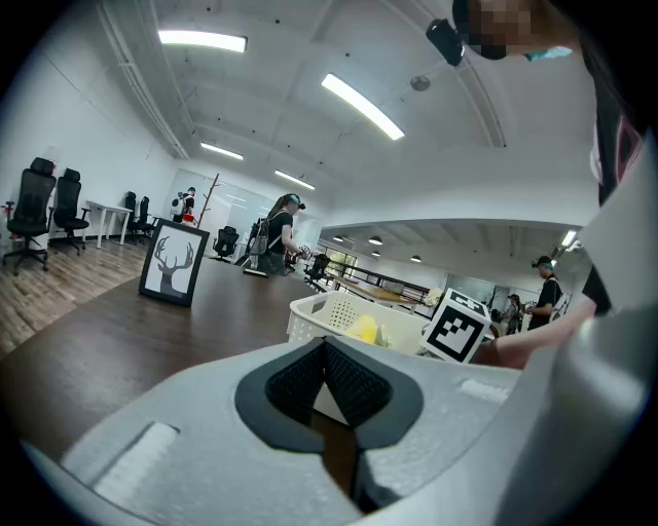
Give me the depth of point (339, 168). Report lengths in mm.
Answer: The depth is 4057 mm.
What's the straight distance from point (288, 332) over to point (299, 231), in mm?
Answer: Close to 5287 mm.
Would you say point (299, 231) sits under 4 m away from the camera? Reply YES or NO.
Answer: NO
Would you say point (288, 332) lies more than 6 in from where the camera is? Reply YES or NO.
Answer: YES
